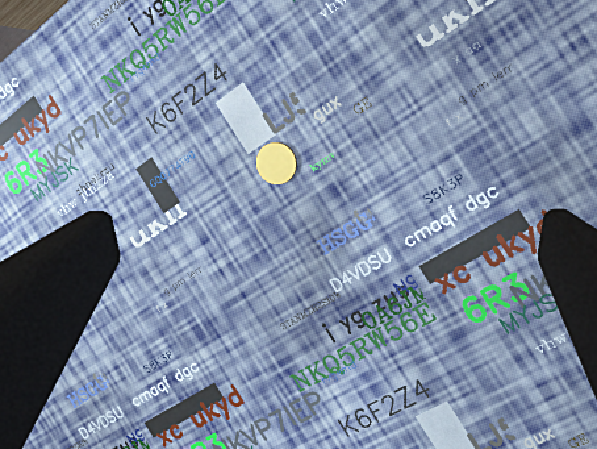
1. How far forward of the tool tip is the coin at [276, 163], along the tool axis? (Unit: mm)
Around 174 millimetres to go.
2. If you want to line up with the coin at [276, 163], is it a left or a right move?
Easy: left.
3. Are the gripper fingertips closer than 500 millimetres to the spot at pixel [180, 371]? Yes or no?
Yes.
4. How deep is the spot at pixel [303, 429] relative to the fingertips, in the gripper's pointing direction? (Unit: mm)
About 122 millimetres.
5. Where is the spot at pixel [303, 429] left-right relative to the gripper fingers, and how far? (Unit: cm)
Roughly 2.2 centimetres to the left for the spot at pixel [303, 429].
